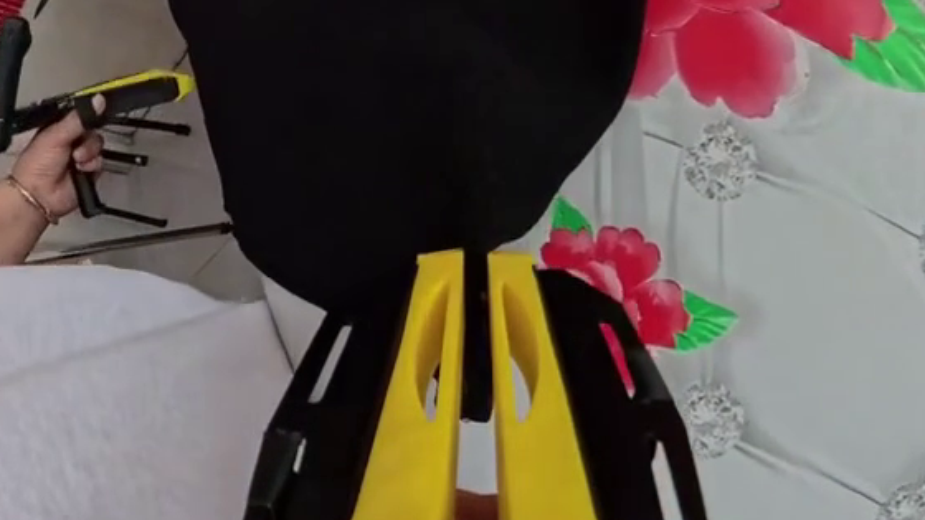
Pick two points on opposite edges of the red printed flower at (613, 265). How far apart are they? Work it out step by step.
Real size ≈ 7.1 cm
Opposite edges: (568, 230), (688, 324)
Apparent size = sqrt((688 - 568)^2 + (324 - 230)^2) = 152 px
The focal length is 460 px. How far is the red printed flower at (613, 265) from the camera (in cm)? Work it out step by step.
Depth = focal length * real size / apparent size = 460 * 7.1 / 152 = 21.5 cm
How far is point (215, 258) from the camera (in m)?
1.62
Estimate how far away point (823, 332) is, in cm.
16.1
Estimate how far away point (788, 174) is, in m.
0.17
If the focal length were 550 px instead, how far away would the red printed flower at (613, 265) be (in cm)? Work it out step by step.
Depth = focal length * real size / apparent size = 550 * 7.1 / 152 = 25.7 cm
